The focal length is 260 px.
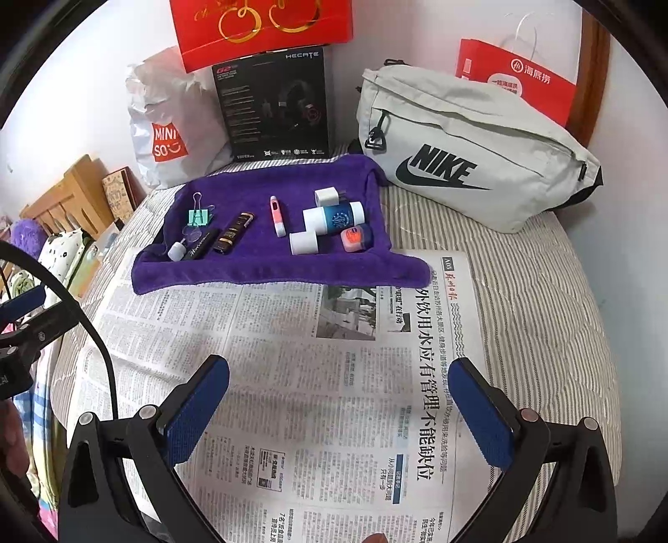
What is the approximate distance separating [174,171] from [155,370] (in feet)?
1.338

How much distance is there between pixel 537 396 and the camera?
198 mm

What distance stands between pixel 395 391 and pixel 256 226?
0.286 meters

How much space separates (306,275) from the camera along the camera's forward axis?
0.285m

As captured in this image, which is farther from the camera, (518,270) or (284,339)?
(518,270)

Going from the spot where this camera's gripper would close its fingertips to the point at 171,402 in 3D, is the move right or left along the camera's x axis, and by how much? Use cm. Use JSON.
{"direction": "left", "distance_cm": 5.8}

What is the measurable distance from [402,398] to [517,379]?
0.440 feet

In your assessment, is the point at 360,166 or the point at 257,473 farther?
the point at 360,166

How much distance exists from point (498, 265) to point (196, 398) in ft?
1.178

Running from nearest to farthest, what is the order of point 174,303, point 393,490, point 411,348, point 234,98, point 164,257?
point 393,490 < point 411,348 < point 174,303 < point 164,257 < point 234,98

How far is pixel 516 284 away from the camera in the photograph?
0.926 feet

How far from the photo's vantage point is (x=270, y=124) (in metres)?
0.411

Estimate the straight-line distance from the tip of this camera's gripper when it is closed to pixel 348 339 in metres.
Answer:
0.127

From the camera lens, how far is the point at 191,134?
1.191 ft

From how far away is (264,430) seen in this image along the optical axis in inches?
7.82

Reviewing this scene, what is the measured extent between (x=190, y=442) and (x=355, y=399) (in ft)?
0.561

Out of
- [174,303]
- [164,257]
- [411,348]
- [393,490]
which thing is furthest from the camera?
[164,257]

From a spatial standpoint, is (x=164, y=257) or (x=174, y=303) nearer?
(x=174, y=303)

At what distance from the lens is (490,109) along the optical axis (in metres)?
0.253

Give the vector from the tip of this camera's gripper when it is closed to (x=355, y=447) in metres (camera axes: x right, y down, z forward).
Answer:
(0.013, 0.105, 0.061)

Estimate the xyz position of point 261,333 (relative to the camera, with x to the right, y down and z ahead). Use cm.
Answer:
(-8.4, 5.2, 26.2)

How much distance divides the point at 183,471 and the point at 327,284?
0.869 feet

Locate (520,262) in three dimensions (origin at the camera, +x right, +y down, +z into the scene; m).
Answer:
(0.262, -0.032, 0.304)

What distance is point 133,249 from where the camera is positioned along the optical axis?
0.349 meters

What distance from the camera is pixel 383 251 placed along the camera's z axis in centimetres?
26.5

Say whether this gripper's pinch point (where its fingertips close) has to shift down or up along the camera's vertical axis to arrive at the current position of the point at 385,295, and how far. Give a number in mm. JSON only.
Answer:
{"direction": "up", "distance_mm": 24}

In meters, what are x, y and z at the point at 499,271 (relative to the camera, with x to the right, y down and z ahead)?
(0.215, -0.018, 0.297)
